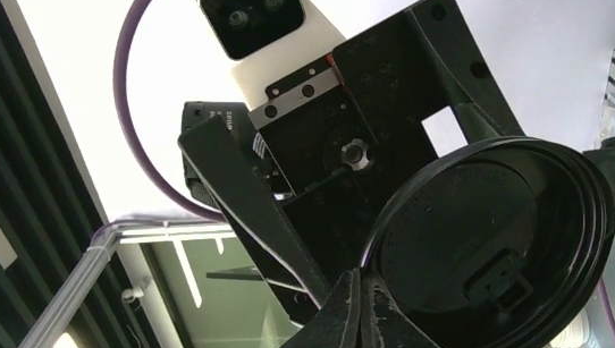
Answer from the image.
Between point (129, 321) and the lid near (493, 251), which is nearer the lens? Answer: lid near (493, 251)
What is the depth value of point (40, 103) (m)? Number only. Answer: 2.446
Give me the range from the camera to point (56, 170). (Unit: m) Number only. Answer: 2.521
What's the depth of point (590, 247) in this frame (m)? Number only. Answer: 0.161
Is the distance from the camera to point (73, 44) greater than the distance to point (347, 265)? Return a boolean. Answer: True
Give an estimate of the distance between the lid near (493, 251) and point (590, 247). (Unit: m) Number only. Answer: 0.037
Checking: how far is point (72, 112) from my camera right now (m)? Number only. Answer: 0.916
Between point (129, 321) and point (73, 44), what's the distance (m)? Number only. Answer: 2.413
